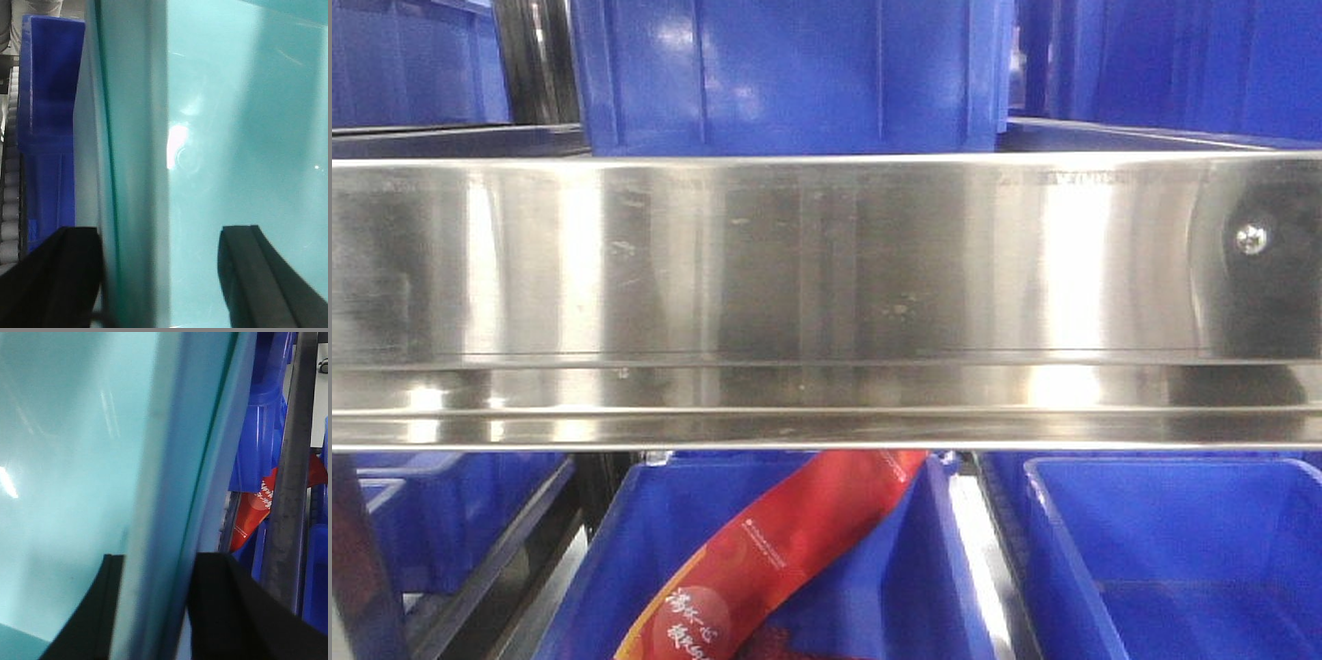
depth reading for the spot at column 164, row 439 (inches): 2.9
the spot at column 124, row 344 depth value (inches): 8.8
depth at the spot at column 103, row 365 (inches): 8.5
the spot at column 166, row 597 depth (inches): 3.5
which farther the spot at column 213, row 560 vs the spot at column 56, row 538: spot at column 56, row 538
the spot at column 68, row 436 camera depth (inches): 8.4
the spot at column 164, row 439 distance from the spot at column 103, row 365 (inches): 6.5
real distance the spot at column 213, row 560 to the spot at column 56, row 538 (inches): 5.6
